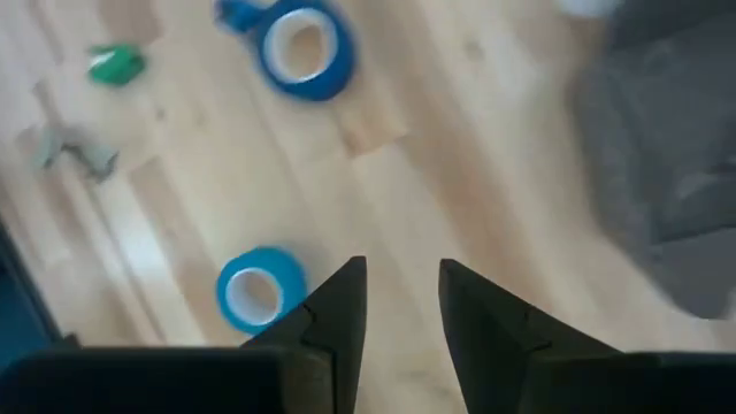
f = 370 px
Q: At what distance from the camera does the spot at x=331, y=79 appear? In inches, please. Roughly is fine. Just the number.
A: 9
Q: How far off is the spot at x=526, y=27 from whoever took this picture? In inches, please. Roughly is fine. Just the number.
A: 9
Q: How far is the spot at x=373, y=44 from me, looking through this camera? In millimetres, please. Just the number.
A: 243
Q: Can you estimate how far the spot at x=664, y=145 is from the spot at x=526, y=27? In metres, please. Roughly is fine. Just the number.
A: 0.11
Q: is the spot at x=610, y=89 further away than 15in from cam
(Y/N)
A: N
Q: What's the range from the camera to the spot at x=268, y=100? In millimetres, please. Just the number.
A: 264
